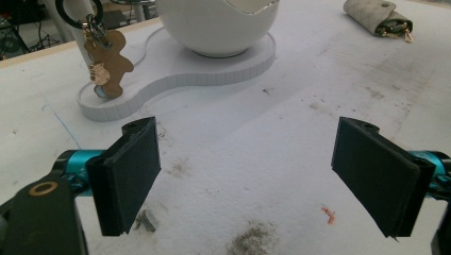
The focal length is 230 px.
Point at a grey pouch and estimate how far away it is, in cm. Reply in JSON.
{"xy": [373, 13], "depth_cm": 35.3}
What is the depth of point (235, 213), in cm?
14.2
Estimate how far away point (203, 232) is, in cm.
13.3
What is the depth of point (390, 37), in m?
0.350
